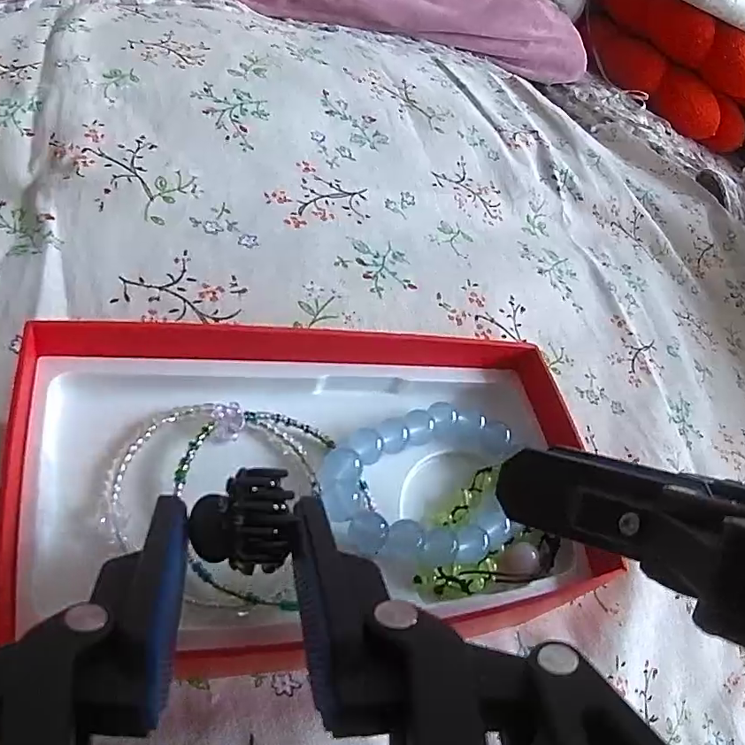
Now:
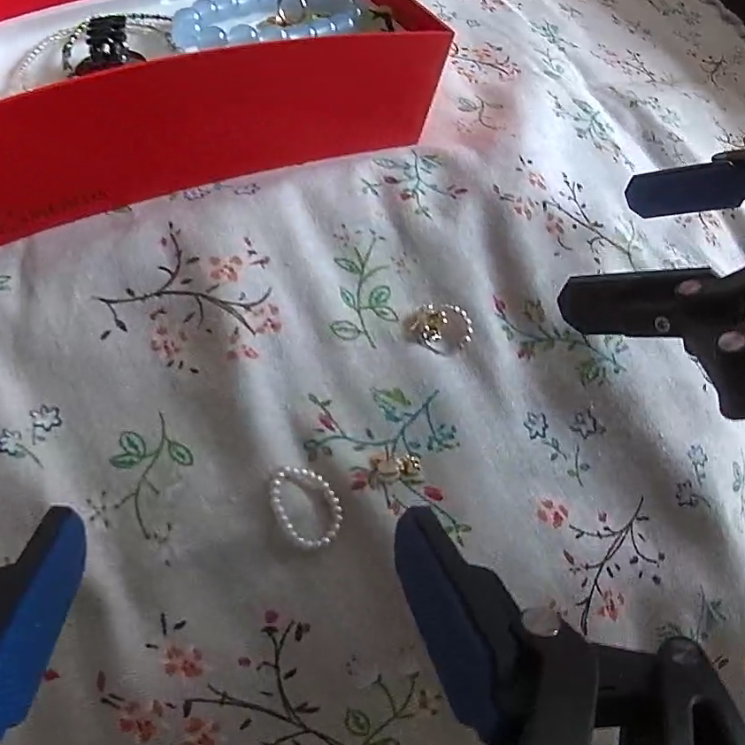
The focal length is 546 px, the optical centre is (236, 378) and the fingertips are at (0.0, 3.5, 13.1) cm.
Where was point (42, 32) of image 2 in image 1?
[154, 396]
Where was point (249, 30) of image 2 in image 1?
[416, 531]
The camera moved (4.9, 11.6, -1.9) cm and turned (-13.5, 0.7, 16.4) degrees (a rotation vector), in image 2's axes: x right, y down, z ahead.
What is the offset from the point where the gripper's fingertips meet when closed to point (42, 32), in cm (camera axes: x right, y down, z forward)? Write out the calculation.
Match in image 1: (154, 396)
Lens distortion: too large to triangulate
Estimated depth ≈ 17.6 cm
Right of the camera ≈ -7.7 cm
Down from the camera ≈ -13.8 cm
Offset = (right, down, depth) − fingertips = (-7.7, -13.8, 17.6) − (0.0, 3.5, 13.1) = (-7.7, -17.3, 4.5) cm
Is that point where the fingertips would close? no
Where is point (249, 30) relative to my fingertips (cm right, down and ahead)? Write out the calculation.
Match in image 1: (416, 531)
Lens distortion: too large to triangulate
Estimated depth ≈ 16.3 cm
Right of the camera ≈ 0.5 cm
Down from the camera ≈ -12.2 cm
Offset = (right, down, depth) − fingertips = (0.5, -12.2, 16.3) − (0.0, 3.5, 13.1) = (0.5, -15.7, 3.2) cm
Is that point where the fingertips would close? no
